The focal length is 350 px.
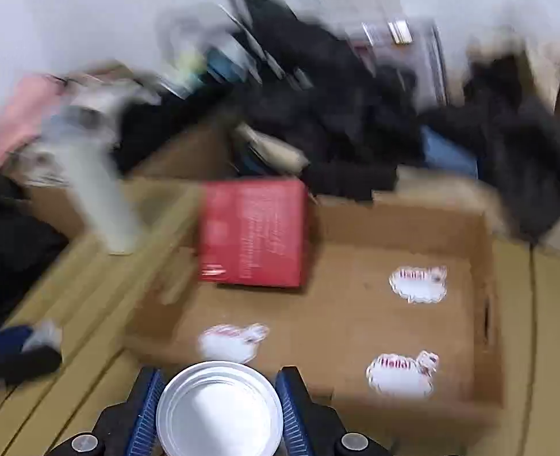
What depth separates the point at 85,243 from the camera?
0.51m

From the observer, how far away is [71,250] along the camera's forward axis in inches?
19.80

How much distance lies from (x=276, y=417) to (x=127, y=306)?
1.133 feet

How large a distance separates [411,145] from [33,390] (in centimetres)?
63.7

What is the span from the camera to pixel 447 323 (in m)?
0.31

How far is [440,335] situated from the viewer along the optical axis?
11.77 inches

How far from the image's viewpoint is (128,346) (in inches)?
10.41

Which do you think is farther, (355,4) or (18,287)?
(355,4)

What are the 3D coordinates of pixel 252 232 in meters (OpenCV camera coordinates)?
(-0.027, 0.004, 0.353)

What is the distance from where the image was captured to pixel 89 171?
385mm

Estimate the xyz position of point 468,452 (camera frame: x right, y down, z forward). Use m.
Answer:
(0.164, 0.169, 0.216)

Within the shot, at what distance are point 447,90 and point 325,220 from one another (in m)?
0.58

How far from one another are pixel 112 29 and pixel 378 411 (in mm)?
1330

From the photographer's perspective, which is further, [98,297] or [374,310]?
[98,297]

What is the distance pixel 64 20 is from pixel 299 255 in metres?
1.39

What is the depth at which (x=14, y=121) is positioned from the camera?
1.02 m

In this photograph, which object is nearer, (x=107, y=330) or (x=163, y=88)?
(x=107, y=330)

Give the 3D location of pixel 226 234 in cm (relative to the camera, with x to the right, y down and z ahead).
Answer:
(-5.4, 0.6, 36.1)

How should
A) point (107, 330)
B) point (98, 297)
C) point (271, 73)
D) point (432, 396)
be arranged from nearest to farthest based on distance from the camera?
point (432, 396), point (107, 330), point (98, 297), point (271, 73)

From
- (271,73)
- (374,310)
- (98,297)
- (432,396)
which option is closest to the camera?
(432,396)

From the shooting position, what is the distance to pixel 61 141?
0.35 m

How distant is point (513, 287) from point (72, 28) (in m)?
1.52

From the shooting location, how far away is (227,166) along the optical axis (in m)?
0.82
